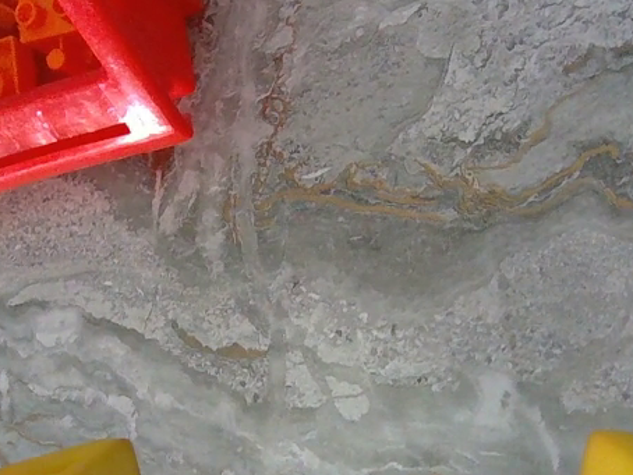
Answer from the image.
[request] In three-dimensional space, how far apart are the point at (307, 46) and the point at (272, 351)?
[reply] Roughly 106 millimetres
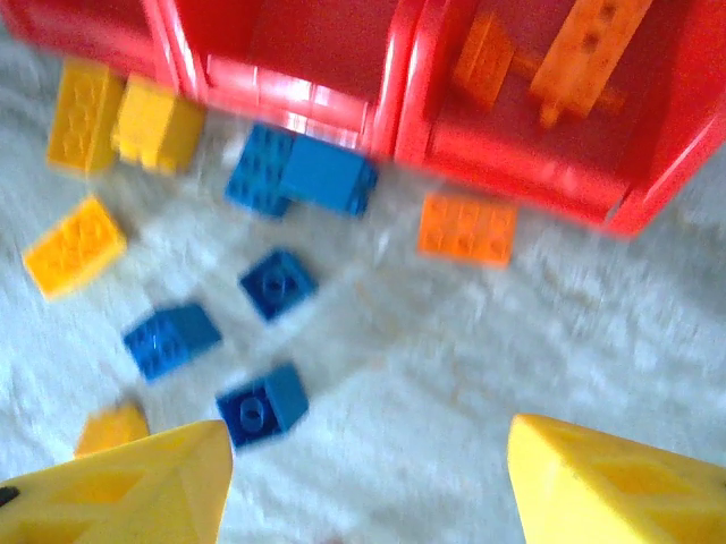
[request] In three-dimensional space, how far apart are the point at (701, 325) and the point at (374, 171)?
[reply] Roughly 188 millimetres
